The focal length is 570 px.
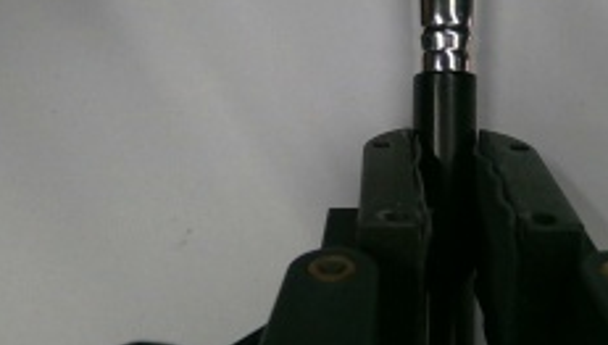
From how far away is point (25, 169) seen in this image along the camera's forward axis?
12.6 cm

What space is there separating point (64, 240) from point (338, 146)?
5.8cm

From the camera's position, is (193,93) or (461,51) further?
(193,93)

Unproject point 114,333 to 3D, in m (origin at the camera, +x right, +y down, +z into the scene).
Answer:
(-0.036, 0.031, 0.120)

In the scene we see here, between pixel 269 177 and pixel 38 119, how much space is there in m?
0.05

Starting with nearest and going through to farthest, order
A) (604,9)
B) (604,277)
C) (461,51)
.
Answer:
(604,277), (461,51), (604,9)

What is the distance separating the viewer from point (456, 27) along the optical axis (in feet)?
0.28

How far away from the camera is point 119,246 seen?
0.399 ft

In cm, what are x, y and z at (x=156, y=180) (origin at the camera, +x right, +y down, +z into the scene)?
(-2.9, 0.1, 12.1)

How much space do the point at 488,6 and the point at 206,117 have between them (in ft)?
0.20

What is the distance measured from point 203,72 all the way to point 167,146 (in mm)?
17

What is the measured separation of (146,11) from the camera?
0.12 m

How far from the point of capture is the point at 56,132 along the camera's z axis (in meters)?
0.13

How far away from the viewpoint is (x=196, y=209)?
0.12m

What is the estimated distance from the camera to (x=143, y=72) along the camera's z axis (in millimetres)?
124

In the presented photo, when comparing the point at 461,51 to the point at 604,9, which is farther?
the point at 604,9

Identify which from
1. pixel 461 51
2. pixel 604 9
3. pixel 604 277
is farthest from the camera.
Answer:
pixel 604 9

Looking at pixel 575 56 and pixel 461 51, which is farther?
pixel 575 56

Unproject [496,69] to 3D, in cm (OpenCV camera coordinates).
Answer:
(3.9, -2.1, 11.2)

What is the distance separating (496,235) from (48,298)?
9.1cm

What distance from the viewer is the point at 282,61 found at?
11.9 cm

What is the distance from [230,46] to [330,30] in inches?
0.83

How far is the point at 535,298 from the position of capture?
6.8cm
